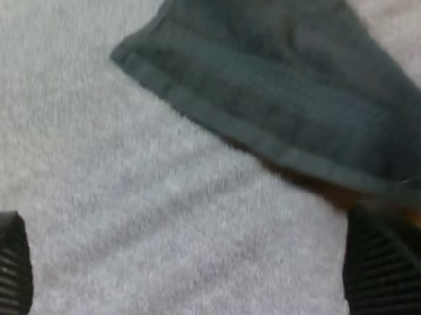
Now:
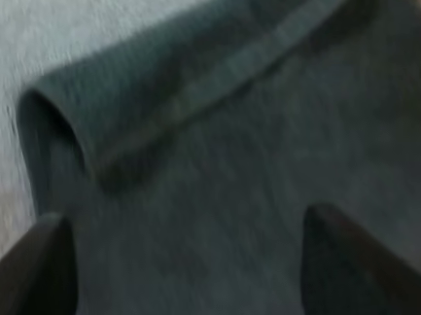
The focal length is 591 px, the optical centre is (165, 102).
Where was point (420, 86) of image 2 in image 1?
[297, 32]
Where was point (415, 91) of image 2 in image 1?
[293, 36]
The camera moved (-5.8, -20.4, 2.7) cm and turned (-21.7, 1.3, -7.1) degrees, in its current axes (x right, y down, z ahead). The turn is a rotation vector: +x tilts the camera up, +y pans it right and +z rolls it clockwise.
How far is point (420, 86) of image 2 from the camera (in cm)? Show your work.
Same point in image 1: (297, 32)
Lens distortion: small
With the camera's turn undone = (297, 32) rotated by (21.7, -1.3, 7.1) degrees = (322, -197)
Parallax in y = -197 − 86 = -283 px
Pixels from centre = -197 − 102 = -299 px
Depth = (focal length × move down − pixels from centre × move ahead) / parallax = (591 × (-20.4) − (-299) × 2.7) / (-283) = (-12056.4 − (-807.3)) / (-283) = -11249.1 / (-283) = 39.7 cm
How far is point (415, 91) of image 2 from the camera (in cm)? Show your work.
Same point in image 1: (293, 36)
Lens distortion: small
With the camera's turn undone = (293, 36) rotated by (21.7, -1.3, 7.1) degrees = (316, -193)
Parallax in y = -193 − 91 = -284 px
Pixels from centre = -193 − 102 = -295 px
Depth = (focal length × move down − pixels from centre × move ahead) / parallax = (591 × (-20.4) − (-295) × 2.7) / (-284) = (-12056.4 − (-796.5)) / (-284) = -11259.9 / (-284) = 39.6 cm
